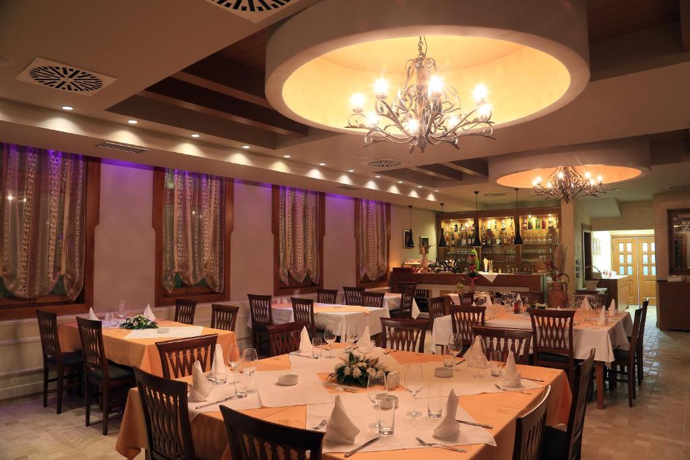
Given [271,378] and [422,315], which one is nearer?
[271,378]

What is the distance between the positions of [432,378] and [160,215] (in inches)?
195

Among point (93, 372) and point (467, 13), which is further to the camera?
point (93, 372)

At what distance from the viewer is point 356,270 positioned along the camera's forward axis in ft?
32.0

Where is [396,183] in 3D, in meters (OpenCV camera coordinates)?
(0.98, -0.89, 8.88)

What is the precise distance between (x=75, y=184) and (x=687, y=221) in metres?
11.2

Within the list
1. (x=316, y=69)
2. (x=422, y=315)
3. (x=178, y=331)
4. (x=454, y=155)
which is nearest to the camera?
(x=316, y=69)

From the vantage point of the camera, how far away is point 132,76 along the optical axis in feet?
11.1

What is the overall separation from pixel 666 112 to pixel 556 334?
228 cm

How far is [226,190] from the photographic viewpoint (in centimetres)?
735

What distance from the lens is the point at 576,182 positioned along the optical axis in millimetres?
6715

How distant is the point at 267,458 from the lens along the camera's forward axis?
5.53ft

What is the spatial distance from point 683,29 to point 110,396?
530cm

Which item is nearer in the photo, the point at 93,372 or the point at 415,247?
the point at 93,372

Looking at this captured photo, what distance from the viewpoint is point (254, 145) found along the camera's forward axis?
571cm

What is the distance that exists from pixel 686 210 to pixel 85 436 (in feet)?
36.7

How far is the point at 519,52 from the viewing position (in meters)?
3.84

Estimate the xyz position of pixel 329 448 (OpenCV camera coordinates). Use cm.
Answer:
(-6, 83, 177)

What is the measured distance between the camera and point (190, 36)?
9.02 ft

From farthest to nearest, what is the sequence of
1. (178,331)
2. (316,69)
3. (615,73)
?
(178,331), (316,69), (615,73)

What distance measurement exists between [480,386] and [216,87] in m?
3.20

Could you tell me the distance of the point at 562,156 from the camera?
6.21 metres

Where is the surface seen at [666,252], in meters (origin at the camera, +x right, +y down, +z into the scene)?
(6.84, 0.49, 9.90)
